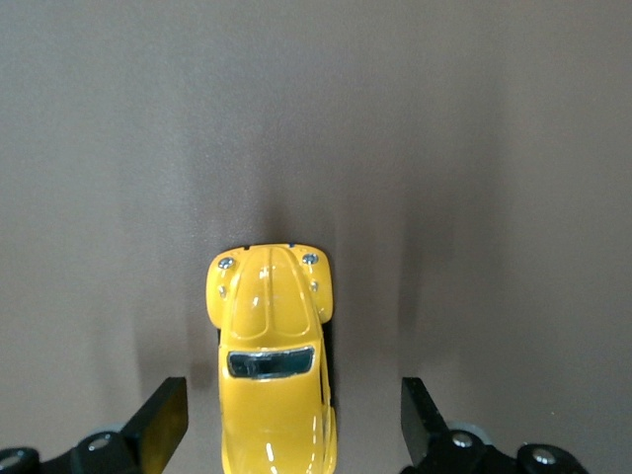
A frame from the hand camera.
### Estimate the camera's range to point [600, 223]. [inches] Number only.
6.4

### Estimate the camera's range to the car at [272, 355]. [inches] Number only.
5.2

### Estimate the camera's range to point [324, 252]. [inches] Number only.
6.2

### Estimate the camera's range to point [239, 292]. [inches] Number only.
5.3

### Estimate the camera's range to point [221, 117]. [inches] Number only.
5.8

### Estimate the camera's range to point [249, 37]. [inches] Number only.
5.7

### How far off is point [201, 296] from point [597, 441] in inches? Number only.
7.5

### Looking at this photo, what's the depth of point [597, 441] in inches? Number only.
6.9

